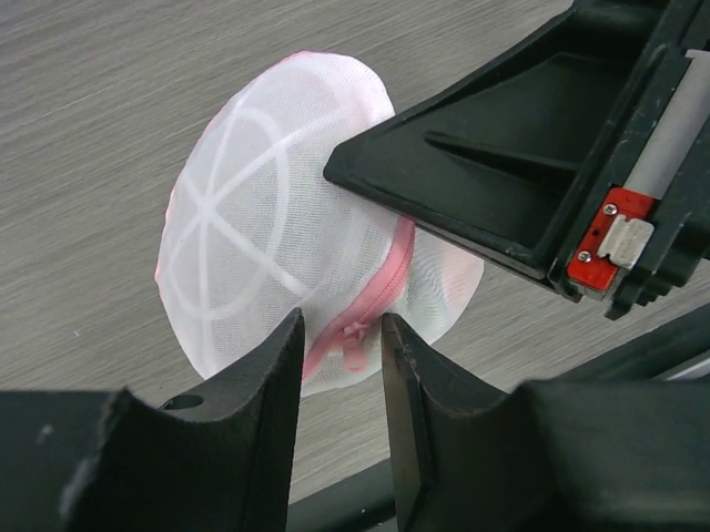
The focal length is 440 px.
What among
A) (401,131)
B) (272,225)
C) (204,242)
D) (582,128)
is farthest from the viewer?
(204,242)

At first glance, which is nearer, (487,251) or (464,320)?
(487,251)

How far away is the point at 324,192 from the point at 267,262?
32 mm

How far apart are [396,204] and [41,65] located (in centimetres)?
33.5

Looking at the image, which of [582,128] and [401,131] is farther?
[401,131]

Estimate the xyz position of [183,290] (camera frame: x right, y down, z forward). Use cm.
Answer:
(-7.4, 1.0, 18.6)

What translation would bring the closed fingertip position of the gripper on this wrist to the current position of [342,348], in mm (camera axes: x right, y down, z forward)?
(-1, 10, 3)

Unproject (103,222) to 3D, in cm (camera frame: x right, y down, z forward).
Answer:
(-18.3, -3.4, 31.4)

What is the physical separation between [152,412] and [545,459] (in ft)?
0.114

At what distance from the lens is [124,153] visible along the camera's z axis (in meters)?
0.317

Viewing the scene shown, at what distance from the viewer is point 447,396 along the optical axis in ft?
0.250

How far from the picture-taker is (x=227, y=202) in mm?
170

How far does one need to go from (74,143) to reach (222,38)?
0.134m

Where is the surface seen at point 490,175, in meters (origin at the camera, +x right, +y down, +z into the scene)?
(0.035, -0.024, 0.114)

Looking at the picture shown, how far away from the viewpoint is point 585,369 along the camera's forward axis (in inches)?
12.98

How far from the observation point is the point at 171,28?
1.059 feet

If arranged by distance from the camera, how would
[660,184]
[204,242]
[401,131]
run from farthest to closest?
1. [204,242]
2. [401,131]
3. [660,184]

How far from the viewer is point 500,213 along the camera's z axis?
4.34 inches

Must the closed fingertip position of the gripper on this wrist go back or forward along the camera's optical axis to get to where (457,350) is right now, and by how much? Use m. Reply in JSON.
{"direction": "forward", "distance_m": 0.174}

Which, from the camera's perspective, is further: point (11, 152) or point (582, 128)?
point (11, 152)

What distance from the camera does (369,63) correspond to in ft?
1.082

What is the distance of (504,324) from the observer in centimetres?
32.6

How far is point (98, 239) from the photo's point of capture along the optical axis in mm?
313

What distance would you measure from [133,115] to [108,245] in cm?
9.7

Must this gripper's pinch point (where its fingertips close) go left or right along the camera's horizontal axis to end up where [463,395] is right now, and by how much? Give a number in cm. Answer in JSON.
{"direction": "right", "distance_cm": 2.2}

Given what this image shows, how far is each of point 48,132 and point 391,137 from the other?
30.4 cm

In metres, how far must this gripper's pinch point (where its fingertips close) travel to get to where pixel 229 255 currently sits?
0.054
